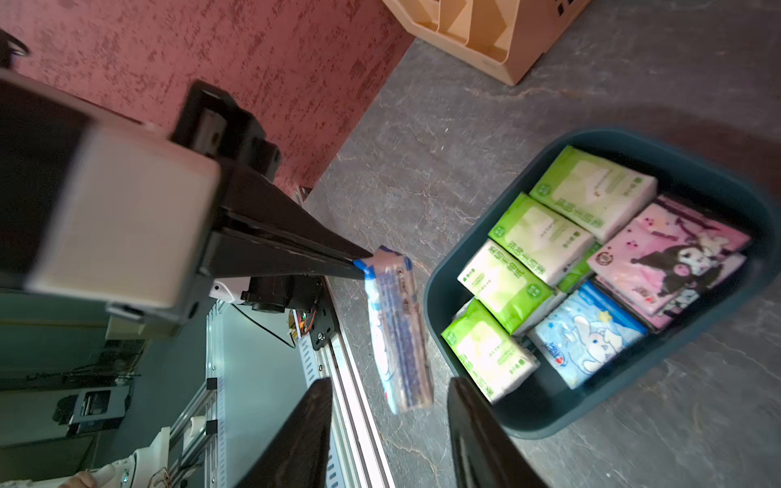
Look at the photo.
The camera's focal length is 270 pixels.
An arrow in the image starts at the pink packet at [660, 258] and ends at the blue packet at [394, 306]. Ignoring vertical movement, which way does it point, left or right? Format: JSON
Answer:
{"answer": "left"}
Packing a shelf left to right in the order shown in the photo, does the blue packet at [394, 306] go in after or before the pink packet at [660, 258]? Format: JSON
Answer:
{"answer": "before"}
